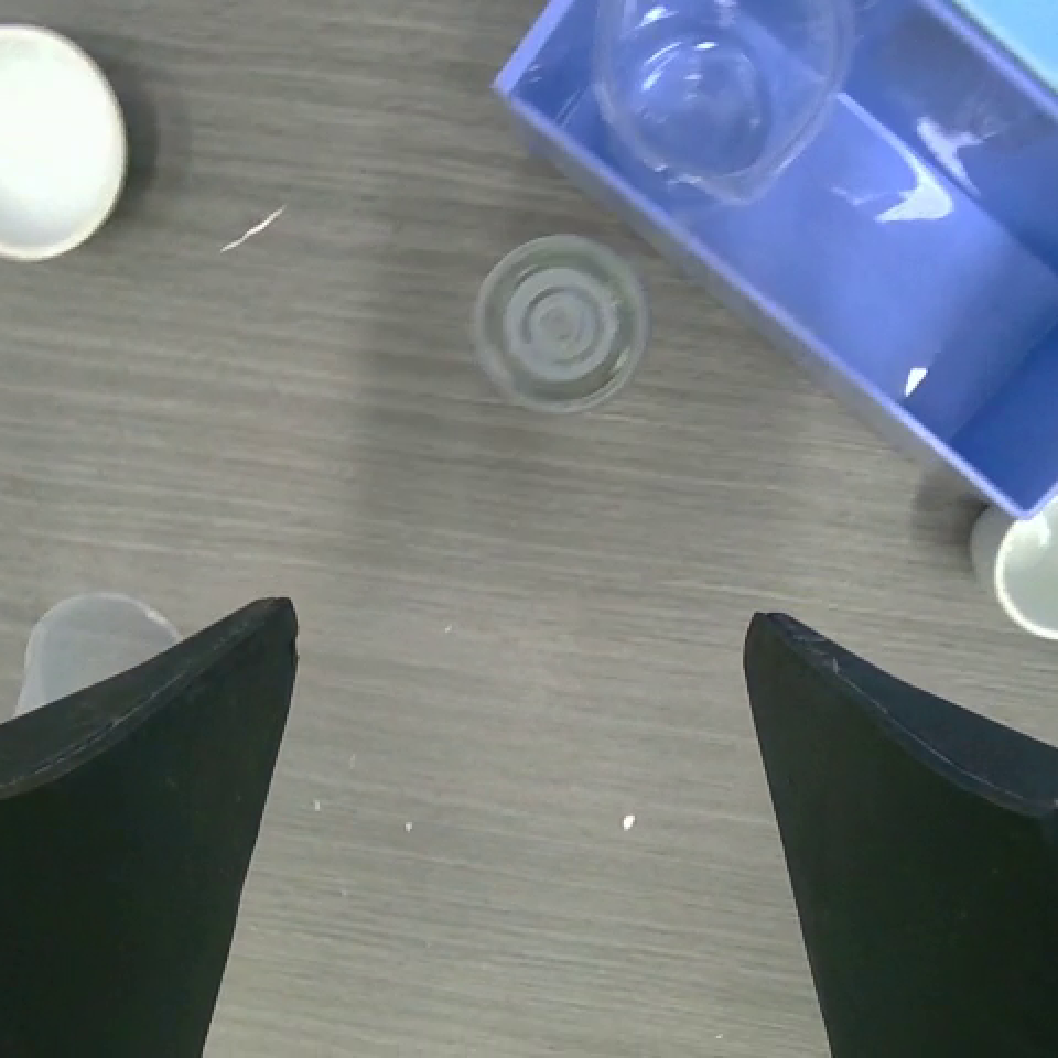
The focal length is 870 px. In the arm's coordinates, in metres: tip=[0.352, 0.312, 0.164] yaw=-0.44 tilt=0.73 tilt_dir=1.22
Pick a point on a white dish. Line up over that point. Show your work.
White dish: at (23, 142)
Going straight down, the gripper lands at: (559, 519)
Offset right in the picture ≈ -0.166 m
Offset up in the picture ≈ 0.118 m
Picture right, in the arm's axes = (cos(yaw), sin(yaw)) = (cos(-0.44), sin(-0.44)) = (0.905, -0.426)
Picture up, in the arm's axes = (-sin(yaw), cos(yaw)) = (0.426, 0.905)
Move = offset right · picture right + offset up · picture up = -0.166 · (0.905, -0.426) + 0.118 · (0.426, 0.905) = (-0.100, 0.178) m
Target = tip + move = (0.352, 0.312) + (-0.100, 0.178) = (0.252, 0.490) m
Length of the move = √((-0.100)² + 0.178²) = 0.204 m
Lined up before the move (within 0.02 m)? 0.204 ≥ 0.02, so no
